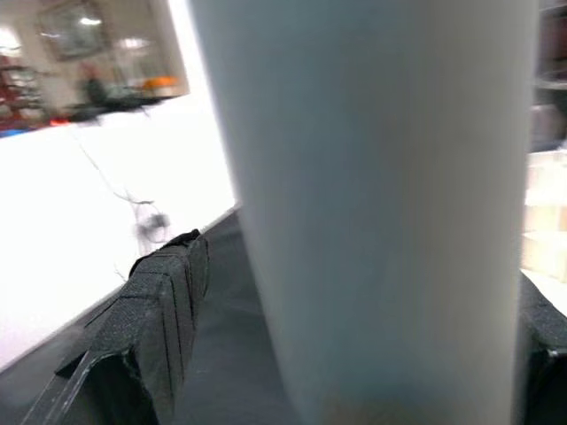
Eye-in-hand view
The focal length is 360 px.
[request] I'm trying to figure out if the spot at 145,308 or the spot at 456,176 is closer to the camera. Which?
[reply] The spot at 456,176
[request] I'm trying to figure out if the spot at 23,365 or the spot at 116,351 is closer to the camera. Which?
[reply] The spot at 116,351
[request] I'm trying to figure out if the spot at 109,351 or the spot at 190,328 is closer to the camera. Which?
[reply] The spot at 109,351
